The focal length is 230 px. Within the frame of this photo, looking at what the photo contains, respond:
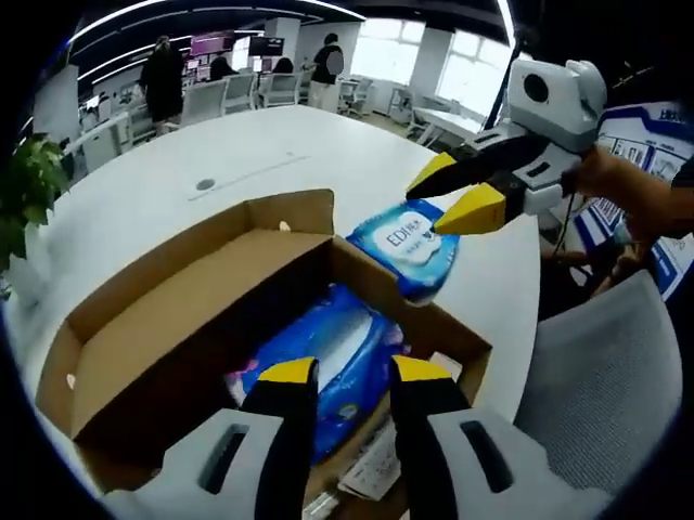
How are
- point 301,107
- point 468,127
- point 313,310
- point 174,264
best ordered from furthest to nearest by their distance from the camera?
point 468,127
point 301,107
point 174,264
point 313,310

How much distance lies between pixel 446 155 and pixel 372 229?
0.147 meters

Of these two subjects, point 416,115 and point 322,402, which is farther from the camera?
point 416,115

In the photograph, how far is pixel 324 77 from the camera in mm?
2667

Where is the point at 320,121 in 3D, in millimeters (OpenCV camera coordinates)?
(-128, -499, 730)

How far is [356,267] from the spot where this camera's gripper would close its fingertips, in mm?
68

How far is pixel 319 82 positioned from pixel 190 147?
3264 millimetres

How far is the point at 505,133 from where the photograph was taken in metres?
0.137

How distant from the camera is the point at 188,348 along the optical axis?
10.3 cm

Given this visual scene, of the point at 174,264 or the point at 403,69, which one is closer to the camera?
the point at 174,264

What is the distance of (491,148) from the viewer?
0.451 ft

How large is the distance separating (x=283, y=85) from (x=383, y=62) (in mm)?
2951

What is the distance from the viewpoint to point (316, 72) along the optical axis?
2518 mm

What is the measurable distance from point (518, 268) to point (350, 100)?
15.165ft

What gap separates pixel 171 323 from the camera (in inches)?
4.54

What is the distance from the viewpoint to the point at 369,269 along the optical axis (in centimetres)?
17.0

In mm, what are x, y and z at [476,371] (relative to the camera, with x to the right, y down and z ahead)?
(85, 79, 130)

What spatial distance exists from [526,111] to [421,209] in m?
0.235

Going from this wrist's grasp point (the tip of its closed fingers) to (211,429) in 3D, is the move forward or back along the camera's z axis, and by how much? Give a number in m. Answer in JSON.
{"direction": "back", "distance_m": 0.083}

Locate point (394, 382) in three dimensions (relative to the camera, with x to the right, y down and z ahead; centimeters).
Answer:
(1.8, 5.7, 9.3)

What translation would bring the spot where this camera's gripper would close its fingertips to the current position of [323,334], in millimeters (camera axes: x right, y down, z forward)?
(-20, 5, 34)

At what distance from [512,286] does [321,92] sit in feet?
12.451

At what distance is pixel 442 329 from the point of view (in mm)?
154

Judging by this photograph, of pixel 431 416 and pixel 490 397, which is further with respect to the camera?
pixel 490 397

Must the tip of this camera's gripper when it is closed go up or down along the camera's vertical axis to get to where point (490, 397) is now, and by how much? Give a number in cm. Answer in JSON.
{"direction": "down", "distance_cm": 10.5}

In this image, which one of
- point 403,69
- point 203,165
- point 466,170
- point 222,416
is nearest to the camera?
point 222,416

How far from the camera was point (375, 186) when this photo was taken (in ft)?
1.431
